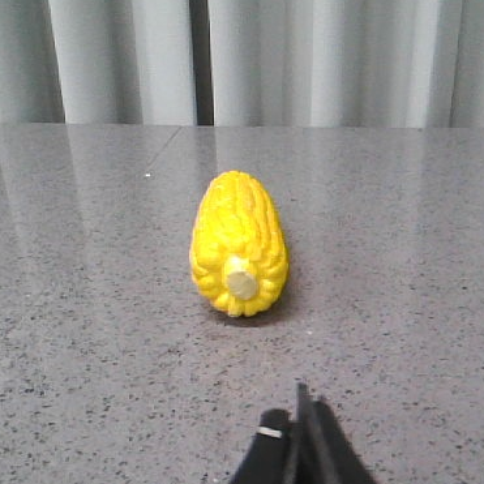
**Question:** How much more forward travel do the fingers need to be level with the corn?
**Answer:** Ignoring sideways offset, the corn is ahead of the fingertips along the tool axis by 19.9 cm.

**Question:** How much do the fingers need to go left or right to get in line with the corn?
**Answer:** To be in line with the corn, the fingertips should slide 2.9 cm to the left.

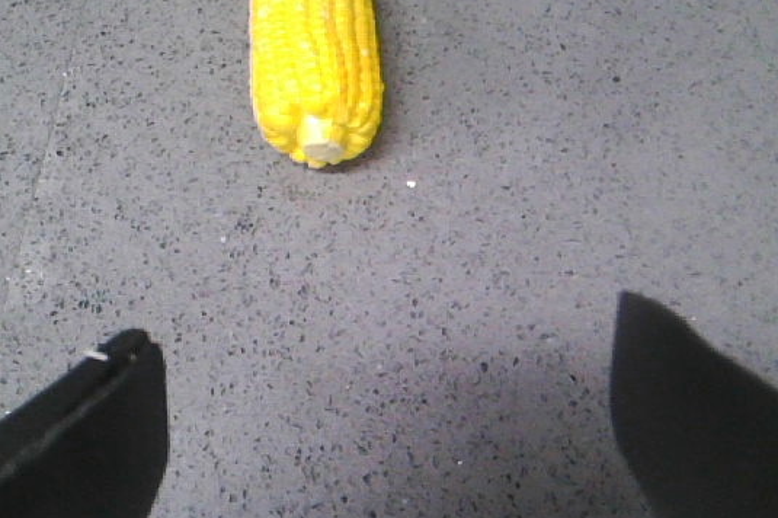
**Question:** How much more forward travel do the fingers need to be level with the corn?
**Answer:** Ignoring sideways offset, the corn is ahead of the fingertips along the tool axis by 17.5 cm.

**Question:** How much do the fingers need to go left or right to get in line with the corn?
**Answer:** To be in line with the corn, the fingertips should slide 2.9 cm to the left.

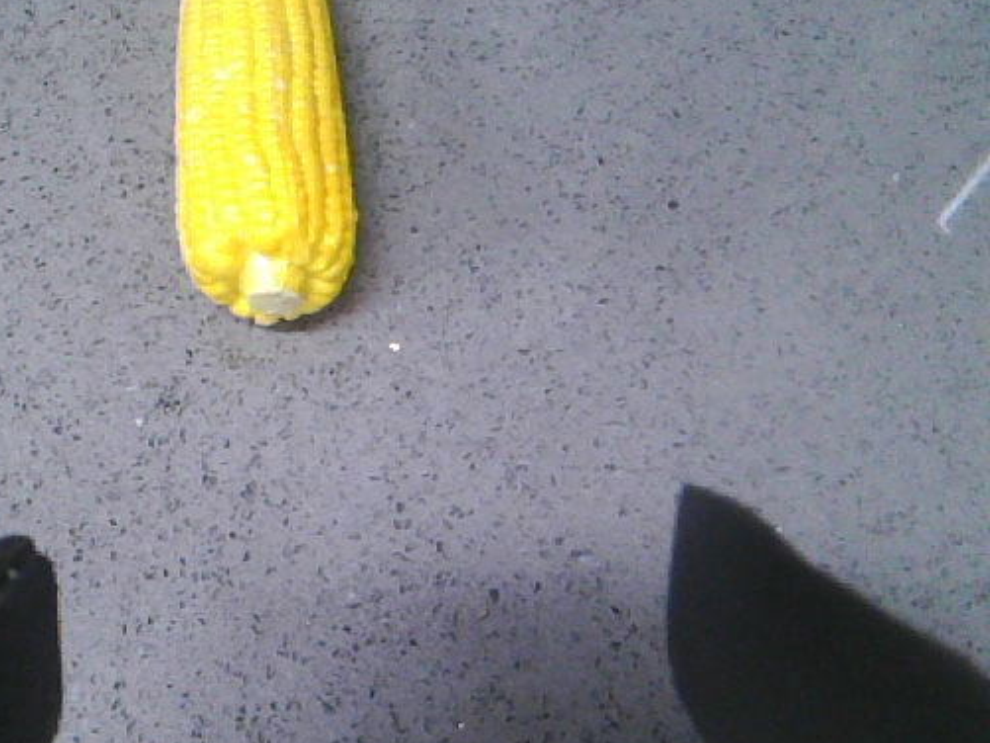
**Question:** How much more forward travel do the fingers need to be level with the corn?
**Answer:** Ignoring sideways offset, the corn is ahead of the fingertips along the tool axis by 17.7 cm.

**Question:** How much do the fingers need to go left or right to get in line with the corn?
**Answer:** To be in line with the corn, the fingertips should slide 2.9 cm to the left.

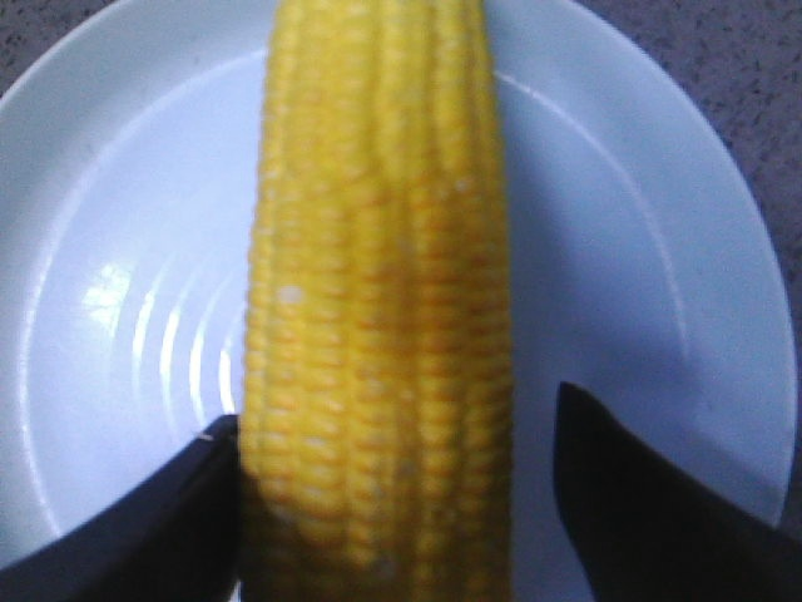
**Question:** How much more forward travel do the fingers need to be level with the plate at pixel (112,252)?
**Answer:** Ignoring sideways offset, the plate at pixel (112,252) is ahead of the fingertips along the tool axis by 3.7 cm.

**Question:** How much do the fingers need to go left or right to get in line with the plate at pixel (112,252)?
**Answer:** To be in line with the plate at pixel (112,252), the fingertips should slide 6.8 cm to the left.

